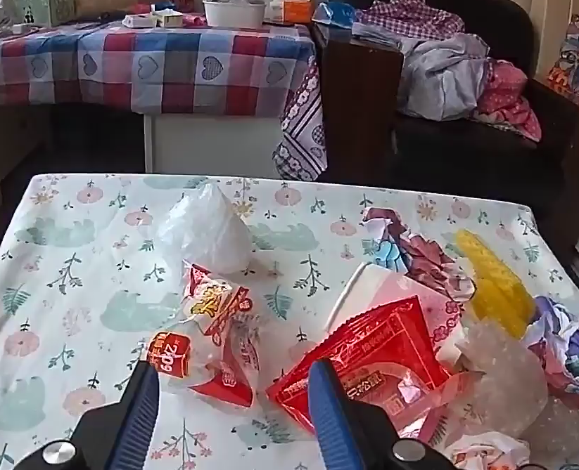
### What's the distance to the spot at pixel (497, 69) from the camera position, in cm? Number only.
114.4

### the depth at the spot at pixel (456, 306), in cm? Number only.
25.1

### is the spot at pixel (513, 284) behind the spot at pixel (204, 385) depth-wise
yes

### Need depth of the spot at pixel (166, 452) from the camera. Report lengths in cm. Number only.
18.9

